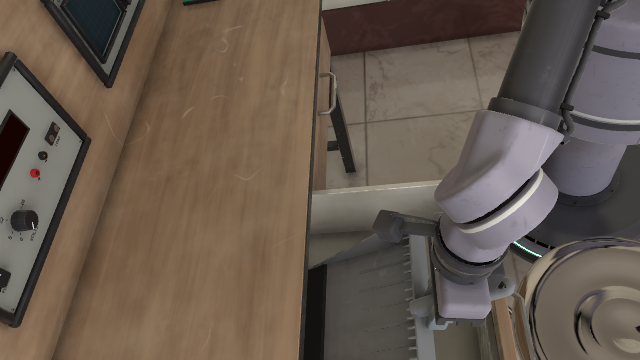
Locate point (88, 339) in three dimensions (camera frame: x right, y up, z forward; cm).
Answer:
(-32.2, -22.2, 69.5)

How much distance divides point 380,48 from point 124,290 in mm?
1572

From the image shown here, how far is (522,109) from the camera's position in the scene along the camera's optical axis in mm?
380

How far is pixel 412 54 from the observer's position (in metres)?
1.987

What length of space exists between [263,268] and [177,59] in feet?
1.746

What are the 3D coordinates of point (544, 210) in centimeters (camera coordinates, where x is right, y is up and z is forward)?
(17.0, -2.3, 37.9)

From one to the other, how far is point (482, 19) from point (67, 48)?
156.7 centimetres

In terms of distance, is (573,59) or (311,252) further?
(311,252)

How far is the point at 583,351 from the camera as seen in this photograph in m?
0.759

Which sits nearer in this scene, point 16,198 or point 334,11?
point 16,198

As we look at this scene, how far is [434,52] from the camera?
1.968m

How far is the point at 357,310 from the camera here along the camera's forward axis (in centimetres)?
72.7

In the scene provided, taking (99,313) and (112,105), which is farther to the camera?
(112,105)

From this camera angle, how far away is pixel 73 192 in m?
0.761

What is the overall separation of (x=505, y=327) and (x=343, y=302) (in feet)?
0.772

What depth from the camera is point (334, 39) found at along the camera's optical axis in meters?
2.005

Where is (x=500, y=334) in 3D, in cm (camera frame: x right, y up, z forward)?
(22.1, -18.9, 61.1)

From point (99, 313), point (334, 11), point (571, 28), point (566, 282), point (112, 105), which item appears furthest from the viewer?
point (334, 11)

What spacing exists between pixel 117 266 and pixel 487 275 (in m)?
0.543

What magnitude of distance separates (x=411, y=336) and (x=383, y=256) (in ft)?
0.432

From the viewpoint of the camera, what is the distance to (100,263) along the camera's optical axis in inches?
30.12

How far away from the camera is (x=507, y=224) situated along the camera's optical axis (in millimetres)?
380

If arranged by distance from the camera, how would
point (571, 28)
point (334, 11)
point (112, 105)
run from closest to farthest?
point (571, 28), point (112, 105), point (334, 11)
